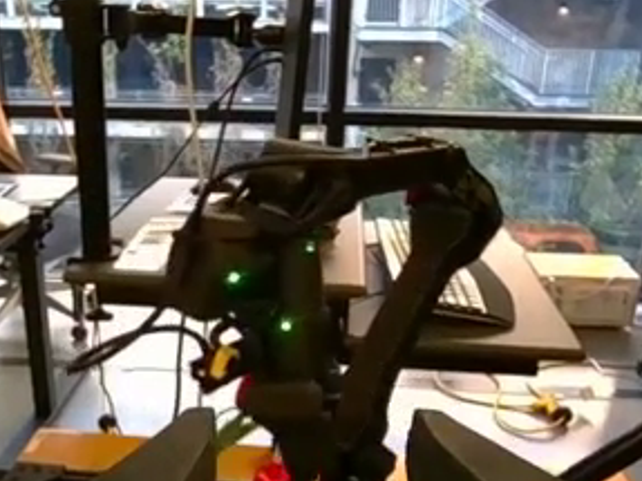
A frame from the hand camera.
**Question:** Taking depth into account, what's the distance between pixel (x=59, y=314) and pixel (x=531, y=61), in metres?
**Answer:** Around 2.37 meters

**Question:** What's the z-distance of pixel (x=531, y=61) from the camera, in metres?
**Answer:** Around 3.45 meters

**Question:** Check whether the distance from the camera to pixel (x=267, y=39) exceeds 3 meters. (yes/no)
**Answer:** No

